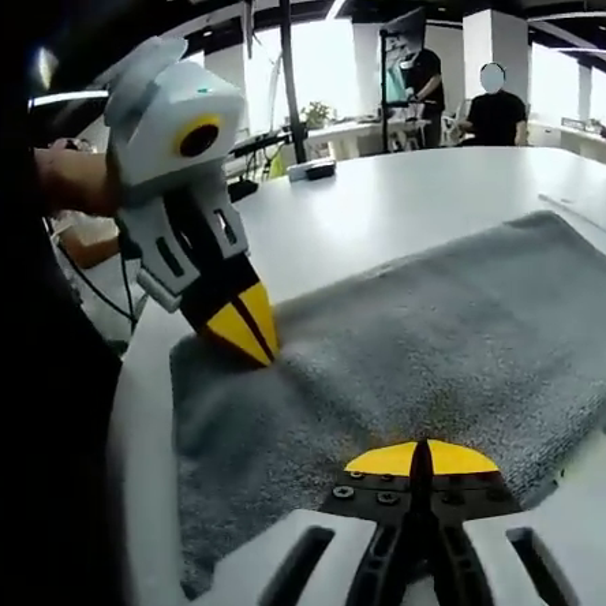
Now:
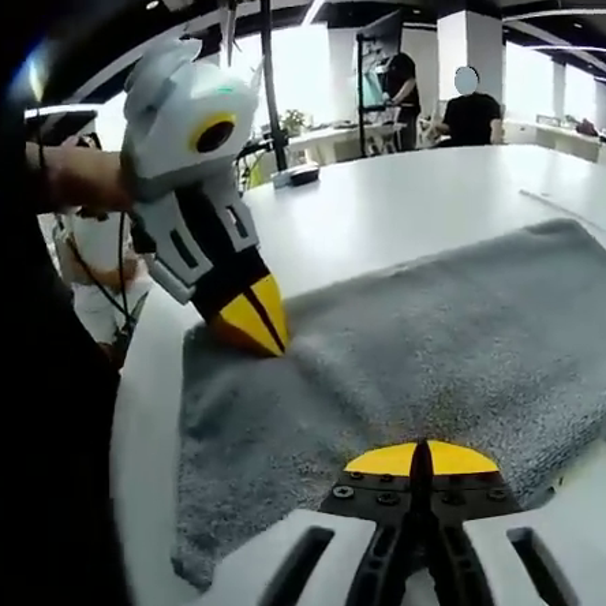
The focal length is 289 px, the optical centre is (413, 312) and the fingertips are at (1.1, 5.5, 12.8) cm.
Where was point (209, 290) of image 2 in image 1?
[195, 299]
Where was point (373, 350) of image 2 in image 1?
[365, 353]
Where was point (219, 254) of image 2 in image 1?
[205, 262]
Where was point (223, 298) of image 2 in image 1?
[210, 307]
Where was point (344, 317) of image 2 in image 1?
[334, 321]
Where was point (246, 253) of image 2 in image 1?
[235, 260]
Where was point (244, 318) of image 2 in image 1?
[233, 328]
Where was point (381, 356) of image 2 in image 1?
[374, 360]
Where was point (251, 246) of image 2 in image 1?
[240, 252]
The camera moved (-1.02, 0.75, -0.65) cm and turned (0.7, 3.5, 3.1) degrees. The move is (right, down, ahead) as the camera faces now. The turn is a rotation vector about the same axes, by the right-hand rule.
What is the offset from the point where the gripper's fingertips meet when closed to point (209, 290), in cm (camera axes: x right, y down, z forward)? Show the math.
Match in image 1: (195, 299)
Lens distortion: too large to triangulate
Depth ≈ 13.7 cm
Right of the camera ≈ -11.8 cm
Down from the camera ≈ -1.3 cm
From the fingertips = (right, down, depth) - fingertips = (-11.8, -1.3, 13.7) - (1.1, 5.5, 12.8) = (-12.9, -6.8, 0.9) cm
Between the fingers? no
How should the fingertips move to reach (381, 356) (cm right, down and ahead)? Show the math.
Match in image 1: (374, 360)
Lens distortion: small
Without the rotation = (374, 360) rotated by (-0.7, -3.5, -3.1) degrees = (359, 367)
Shift in x = 359 - 381 = -22 px
Pixels from centre = 359 - 413 = -54 px
Depth = (focal length · move right - pixels from centre · move ahead) / shift = (289 · (-1.02) - (-54) · (-0.65)) / (-22) = (-294.78 - 35.1) / (-22) = -329.88 / (-22) = 15.0 cm
Right of the camera = (x - centre x) · depth / focal length = (381 - 413) · 15.0 / 289 = -1.7 cm
Down from the camera = (y - centre y) · depth / focal length = (356 - 312) · 15.0 / 289 = 2.3 cm
From the fingertips = (right, down, depth) - fingertips = (-1.7, 2.3, 15.0) - (1.1, 5.5, 12.8) = (-2.8, -3.2, 2.2) cm
Between the fingers? no
